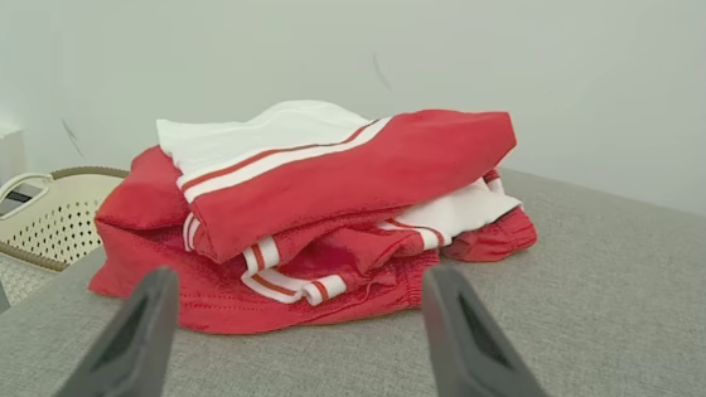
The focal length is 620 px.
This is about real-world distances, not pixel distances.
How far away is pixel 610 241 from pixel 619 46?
0.285 m

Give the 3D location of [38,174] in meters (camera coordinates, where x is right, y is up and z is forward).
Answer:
(-0.465, 0.036, 0.872)

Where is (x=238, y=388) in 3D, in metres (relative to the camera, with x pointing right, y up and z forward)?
(-0.050, -0.082, 0.261)

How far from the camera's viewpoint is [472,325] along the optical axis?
0.314 ft

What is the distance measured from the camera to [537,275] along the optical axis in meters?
0.351

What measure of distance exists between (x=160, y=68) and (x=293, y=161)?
547 mm

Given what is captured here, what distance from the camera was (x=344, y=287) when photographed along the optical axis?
29.2cm

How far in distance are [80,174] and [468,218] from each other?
2.278 ft

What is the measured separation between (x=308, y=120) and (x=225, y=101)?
1.360 ft

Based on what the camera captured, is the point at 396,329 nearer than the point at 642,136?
Yes

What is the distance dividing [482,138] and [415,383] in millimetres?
145

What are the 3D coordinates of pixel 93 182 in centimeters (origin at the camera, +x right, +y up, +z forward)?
(-37.2, 2.4, 85.6)

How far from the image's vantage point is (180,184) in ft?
0.906

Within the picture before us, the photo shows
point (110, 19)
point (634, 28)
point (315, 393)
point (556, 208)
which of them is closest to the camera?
point (315, 393)

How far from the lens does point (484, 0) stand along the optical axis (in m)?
0.631

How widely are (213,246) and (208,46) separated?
53.3 centimetres

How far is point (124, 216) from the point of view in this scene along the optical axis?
0.937 ft

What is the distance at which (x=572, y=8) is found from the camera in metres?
0.610

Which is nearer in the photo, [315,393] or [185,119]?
[315,393]

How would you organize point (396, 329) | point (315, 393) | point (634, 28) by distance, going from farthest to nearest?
point (634, 28) > point (396, 329) > point (315, 393)

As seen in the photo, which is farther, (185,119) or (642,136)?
(185,119)

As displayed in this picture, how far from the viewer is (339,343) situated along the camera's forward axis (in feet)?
0.945

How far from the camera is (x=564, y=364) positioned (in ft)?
0.938
